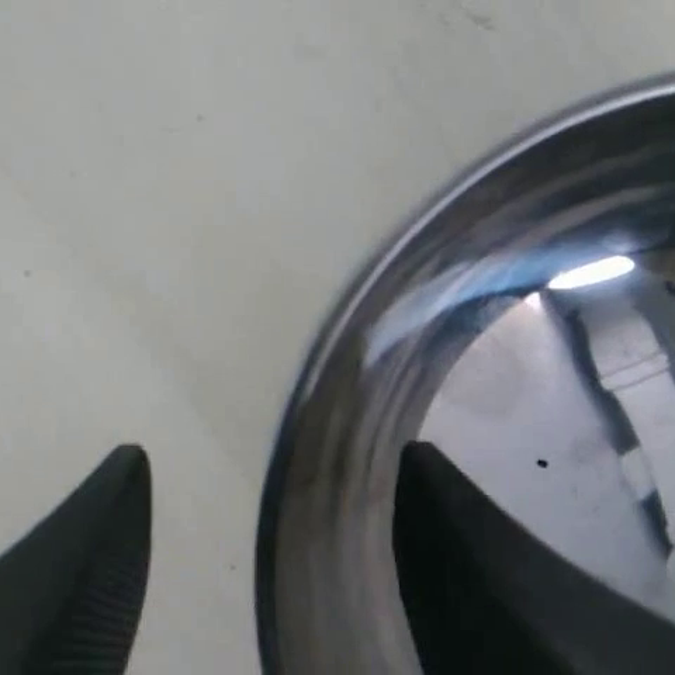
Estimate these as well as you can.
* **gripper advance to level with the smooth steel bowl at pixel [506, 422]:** 3.3 cm
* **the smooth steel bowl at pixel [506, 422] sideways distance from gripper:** right by 5.1 cm
